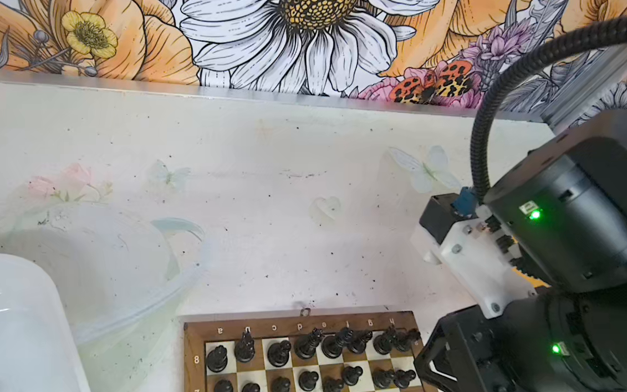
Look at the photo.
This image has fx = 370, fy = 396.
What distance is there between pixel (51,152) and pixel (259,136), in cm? 24.4 centimeters
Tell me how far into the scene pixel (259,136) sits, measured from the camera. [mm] 504 millimeters
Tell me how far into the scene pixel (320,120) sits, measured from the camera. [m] 0.563 meters
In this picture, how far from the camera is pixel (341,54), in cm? 57.3 centimeters
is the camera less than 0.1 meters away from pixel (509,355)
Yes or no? no
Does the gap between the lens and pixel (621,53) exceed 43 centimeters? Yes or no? yes
